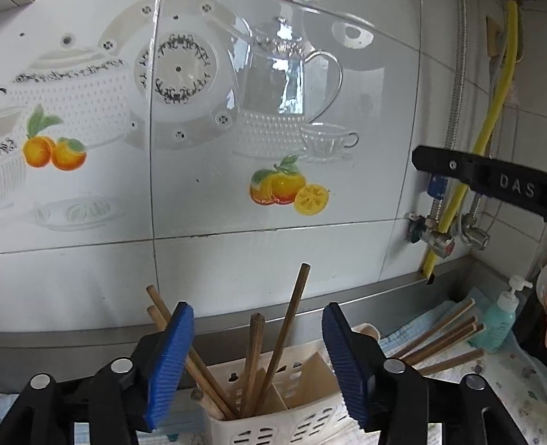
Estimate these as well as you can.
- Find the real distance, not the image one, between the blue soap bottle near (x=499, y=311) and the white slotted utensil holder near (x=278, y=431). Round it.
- 47 cm
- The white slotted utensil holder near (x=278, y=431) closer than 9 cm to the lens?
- no
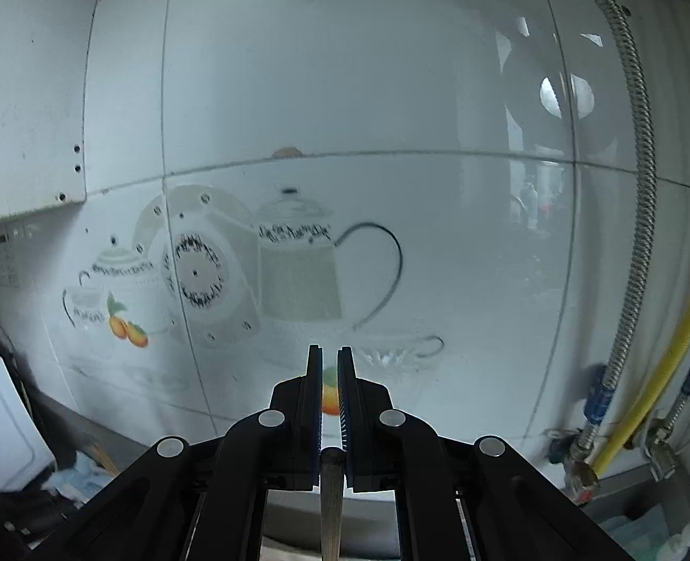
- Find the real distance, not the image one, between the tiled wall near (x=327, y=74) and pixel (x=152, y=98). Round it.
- 16 cm
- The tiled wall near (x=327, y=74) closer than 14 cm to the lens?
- no
